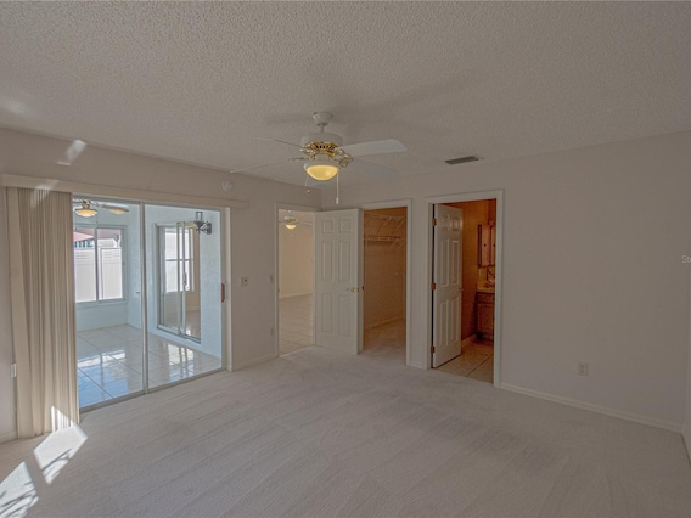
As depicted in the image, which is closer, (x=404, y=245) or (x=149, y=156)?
(x=149, y=156)

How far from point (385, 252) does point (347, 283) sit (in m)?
2.35

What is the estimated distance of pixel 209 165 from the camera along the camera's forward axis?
3.93 m

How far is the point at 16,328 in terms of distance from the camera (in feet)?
8.89

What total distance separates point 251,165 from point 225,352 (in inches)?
90.6

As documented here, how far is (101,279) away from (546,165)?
15.9 ft

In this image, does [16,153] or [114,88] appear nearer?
[114,88]

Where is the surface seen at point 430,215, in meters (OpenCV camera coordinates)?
(1.04, -0.54, 4.38)

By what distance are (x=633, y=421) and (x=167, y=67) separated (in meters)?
4.41

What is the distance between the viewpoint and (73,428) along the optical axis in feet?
9.54

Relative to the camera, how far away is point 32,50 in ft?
5.39

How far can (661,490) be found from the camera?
7.38ft

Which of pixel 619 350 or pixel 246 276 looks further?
pixel 246 276

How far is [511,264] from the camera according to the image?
3756mm

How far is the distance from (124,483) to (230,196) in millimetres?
3005

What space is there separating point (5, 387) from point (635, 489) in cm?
456

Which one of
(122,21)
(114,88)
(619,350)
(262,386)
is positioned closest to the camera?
(122,21)

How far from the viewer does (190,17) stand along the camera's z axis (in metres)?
1.43

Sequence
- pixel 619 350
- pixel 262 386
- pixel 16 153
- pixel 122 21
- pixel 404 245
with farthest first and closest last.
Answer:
1. pixel 404 245
2. pixel 262 386
3. pixel 619 350
4. pixel 16 153
5. pixel 122 21

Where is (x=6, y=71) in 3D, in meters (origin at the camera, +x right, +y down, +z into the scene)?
(-1.81, -1.01, 1.82)

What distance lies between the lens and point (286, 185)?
4938 mm

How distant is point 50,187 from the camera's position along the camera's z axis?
9.26 feet

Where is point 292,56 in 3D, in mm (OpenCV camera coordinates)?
(-265, -1007, 1733)
